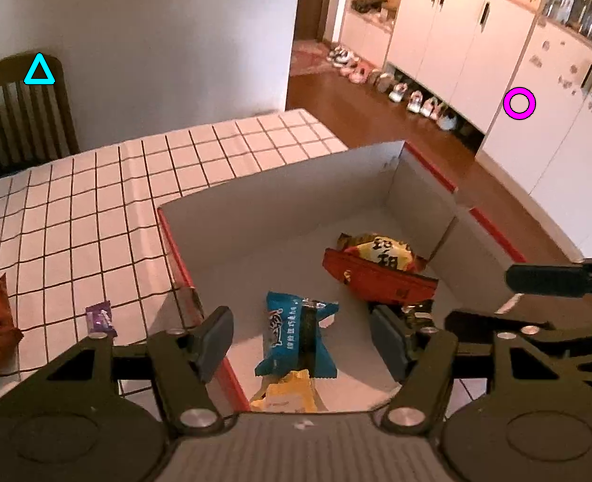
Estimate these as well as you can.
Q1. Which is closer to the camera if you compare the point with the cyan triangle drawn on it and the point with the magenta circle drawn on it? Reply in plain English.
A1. The point with the cyan triangle drawn on it is in front.

